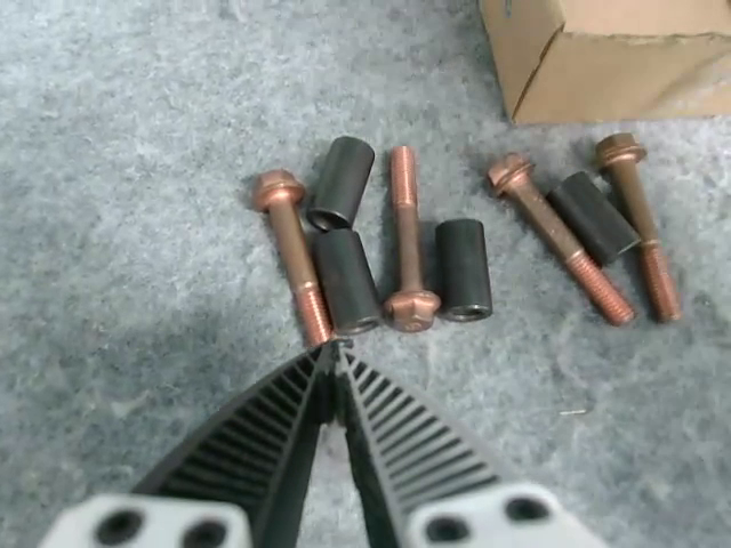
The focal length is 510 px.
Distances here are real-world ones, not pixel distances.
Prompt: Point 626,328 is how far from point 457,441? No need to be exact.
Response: Estimated: 0.13 m.

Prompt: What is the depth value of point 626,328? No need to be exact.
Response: Point 626,328 sits about 0.19 m away.

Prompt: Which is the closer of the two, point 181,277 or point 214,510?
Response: That would be point 214,510.

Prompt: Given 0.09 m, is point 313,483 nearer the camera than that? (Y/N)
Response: N

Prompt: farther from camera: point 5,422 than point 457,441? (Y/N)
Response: Y

